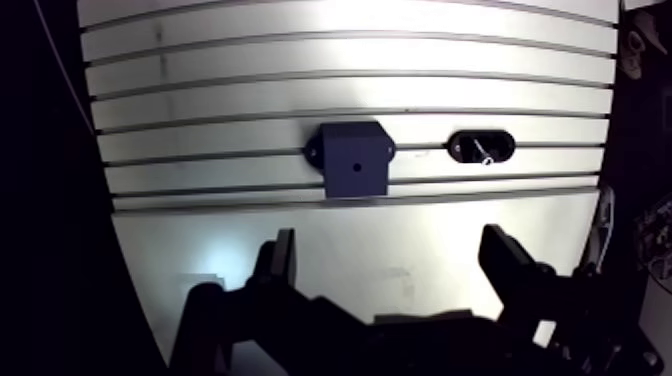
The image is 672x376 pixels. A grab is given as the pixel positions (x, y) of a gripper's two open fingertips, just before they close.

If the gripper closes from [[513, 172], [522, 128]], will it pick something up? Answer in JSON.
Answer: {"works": false, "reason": "misses"}

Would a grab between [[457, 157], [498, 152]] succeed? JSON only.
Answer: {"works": false, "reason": "slips"}

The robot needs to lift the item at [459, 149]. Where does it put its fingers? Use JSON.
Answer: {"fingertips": [[483, 129], [487, 175]]}

